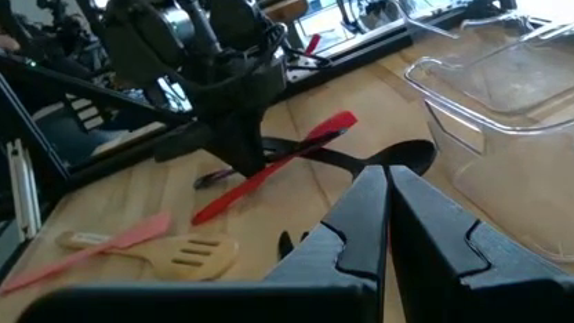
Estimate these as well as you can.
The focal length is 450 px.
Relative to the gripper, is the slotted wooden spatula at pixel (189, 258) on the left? Yes.
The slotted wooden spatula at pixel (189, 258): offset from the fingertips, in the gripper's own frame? Left by 0.160 m, down by 0.214 m, forward by 0.241 m.
